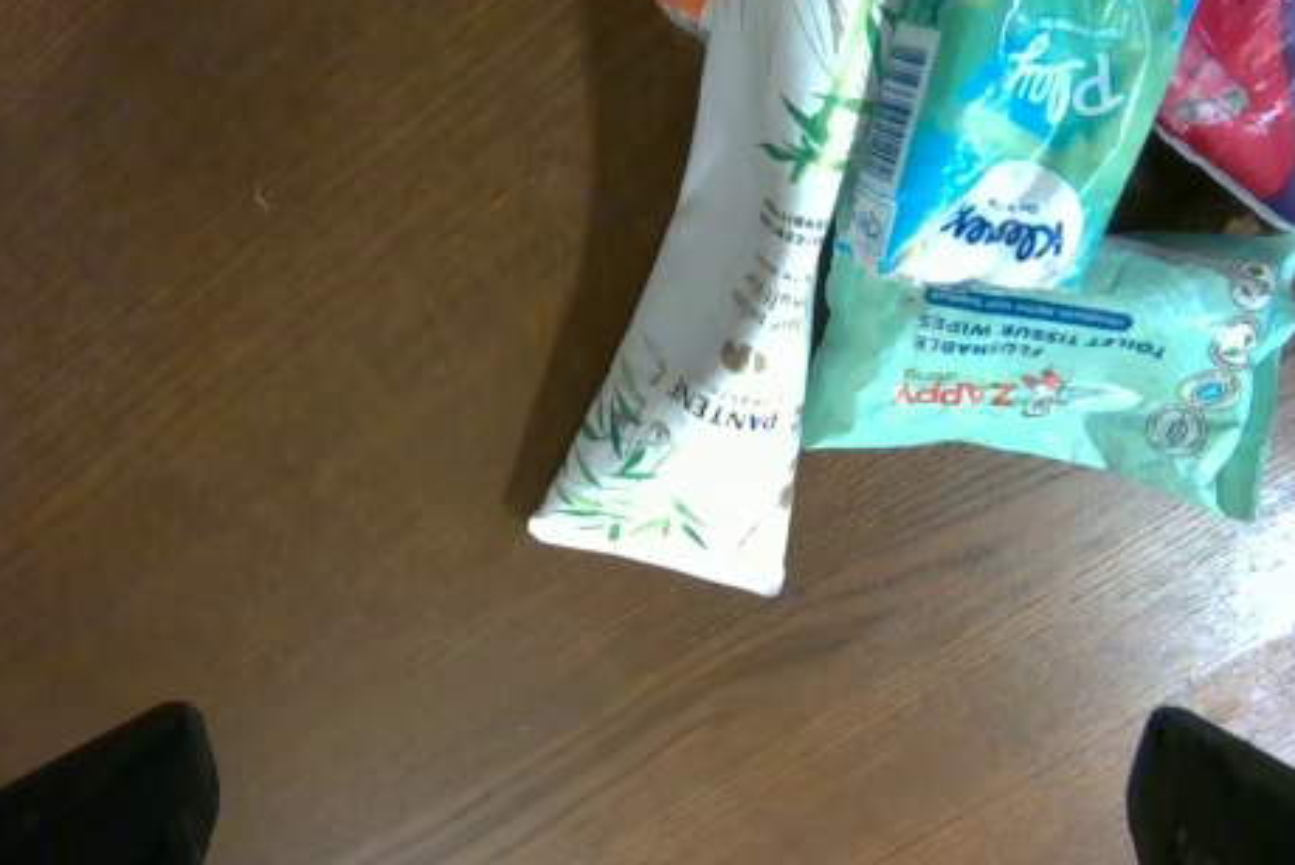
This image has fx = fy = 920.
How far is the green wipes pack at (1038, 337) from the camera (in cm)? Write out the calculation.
True size ≈ 11.3 cm
Endpoints: (829, 303), (1276, 377)
Size in pixels = √((1276 − 829)² + (377 − 303)²) = 453 px
Distance = focal length × true size ÷ size in pixels = 920 × 11.3 ÷ 453 = 22.9 cm
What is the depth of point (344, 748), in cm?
30.0
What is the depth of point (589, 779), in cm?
29.8
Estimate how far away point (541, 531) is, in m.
0.27
